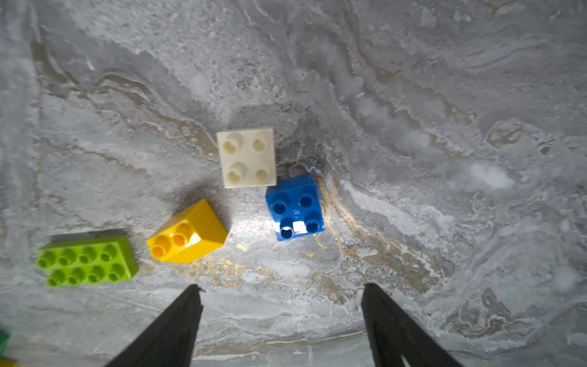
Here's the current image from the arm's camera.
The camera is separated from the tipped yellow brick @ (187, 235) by 123 mm.
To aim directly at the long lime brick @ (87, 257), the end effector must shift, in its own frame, down.
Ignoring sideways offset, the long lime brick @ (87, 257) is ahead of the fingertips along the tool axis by 50 mm.
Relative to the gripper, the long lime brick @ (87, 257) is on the left.
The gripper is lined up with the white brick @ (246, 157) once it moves 23 mm left and 46 mm up.
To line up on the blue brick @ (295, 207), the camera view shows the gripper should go up.
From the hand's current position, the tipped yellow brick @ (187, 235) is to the left.
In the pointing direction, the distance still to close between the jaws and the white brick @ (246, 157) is 48 mm.
